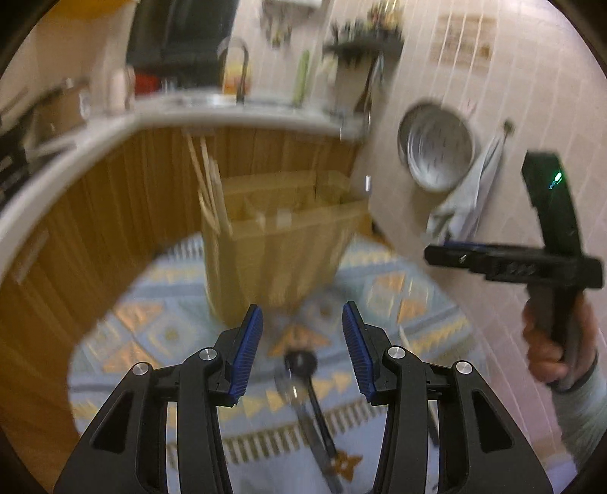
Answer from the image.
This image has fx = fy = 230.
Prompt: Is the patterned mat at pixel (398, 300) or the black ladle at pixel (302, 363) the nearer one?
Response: the black ladle

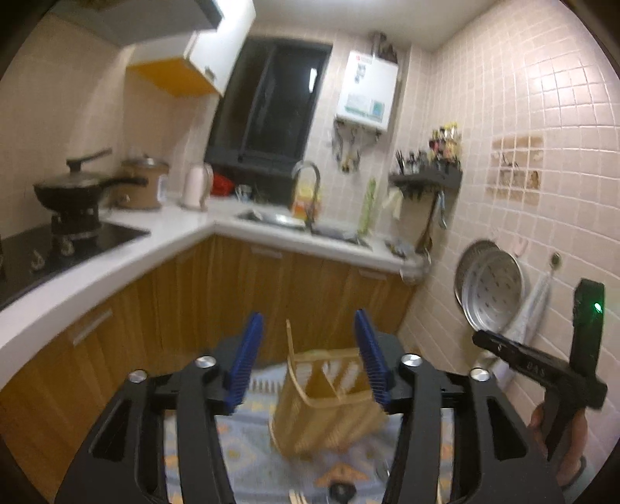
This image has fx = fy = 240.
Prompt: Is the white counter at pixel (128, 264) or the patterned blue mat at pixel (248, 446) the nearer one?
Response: the patterned blue mat

